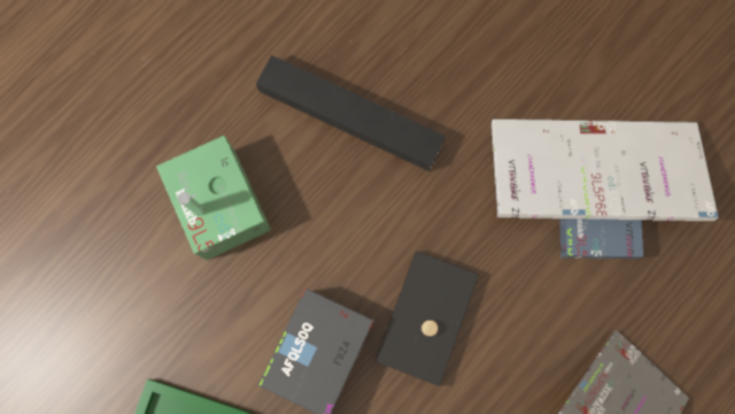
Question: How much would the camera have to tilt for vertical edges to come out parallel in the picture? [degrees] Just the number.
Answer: 79

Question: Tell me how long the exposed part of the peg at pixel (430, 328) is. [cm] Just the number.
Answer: 0.8

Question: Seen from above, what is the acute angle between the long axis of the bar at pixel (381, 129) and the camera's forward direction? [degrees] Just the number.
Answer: 64

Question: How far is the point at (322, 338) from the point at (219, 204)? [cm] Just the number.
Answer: 13.2

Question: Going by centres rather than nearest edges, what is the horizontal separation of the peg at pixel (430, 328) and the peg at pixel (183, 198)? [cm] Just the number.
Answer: 20.2

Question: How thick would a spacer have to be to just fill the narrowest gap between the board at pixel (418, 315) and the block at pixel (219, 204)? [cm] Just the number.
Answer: 11.9

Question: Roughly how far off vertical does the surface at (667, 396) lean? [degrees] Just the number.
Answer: 63

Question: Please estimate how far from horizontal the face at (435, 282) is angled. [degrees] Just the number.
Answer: 0

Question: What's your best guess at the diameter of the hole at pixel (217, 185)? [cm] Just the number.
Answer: 1.5

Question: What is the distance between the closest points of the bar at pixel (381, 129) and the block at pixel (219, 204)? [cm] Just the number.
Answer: 5.6

